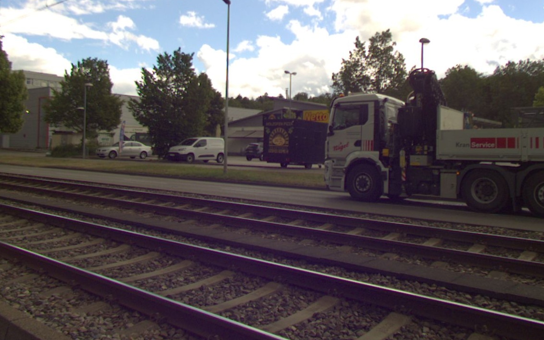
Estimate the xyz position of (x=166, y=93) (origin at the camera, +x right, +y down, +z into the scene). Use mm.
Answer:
(-7264, -5138, 32656)

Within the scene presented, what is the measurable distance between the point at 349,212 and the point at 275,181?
9.38 m

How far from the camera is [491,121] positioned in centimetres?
1284

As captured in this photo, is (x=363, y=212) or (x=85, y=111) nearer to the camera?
(x=363, y=212)

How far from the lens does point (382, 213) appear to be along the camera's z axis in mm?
10709

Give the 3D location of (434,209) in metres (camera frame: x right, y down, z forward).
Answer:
(3.98, 0.94, 11.93)

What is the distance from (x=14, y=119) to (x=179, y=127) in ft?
73.5

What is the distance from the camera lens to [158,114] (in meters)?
33.8

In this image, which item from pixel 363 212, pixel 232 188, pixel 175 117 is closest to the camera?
pixel 363 212

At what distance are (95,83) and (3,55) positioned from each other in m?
11.0

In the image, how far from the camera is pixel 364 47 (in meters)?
25.5

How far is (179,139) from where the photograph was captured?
114ft

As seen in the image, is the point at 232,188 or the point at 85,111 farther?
the point at 85,111

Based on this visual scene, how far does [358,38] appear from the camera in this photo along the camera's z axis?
25.6m

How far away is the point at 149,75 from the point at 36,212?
26.7 metres

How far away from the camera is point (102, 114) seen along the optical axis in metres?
42.2

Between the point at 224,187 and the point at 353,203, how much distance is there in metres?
6.71

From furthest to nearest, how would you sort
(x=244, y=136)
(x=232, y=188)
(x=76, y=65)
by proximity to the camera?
(x=244, y=136) > (x=76, y=65) > (x=232, y=188)

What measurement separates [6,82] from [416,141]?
43838 mm

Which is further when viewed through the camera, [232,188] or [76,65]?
[76,65]

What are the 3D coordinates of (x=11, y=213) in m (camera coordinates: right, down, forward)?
(-4.95, 0.80, 9.18)

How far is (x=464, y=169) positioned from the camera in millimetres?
11773

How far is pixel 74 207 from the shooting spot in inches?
400
